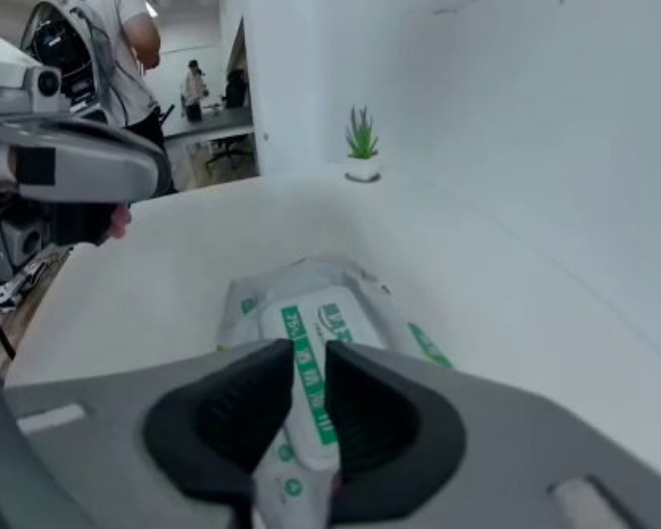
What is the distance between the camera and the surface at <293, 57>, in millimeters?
About 620 mm.

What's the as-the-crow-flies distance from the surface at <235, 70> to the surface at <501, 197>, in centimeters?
My estimate is 320.8 cm.

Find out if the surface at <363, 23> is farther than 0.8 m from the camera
No

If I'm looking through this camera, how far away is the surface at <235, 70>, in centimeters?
It's 215.5 cm away.

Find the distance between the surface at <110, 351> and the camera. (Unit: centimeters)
I'd estimate 16.5 cm.

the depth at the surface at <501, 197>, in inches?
Its depth is about 11.4 in.

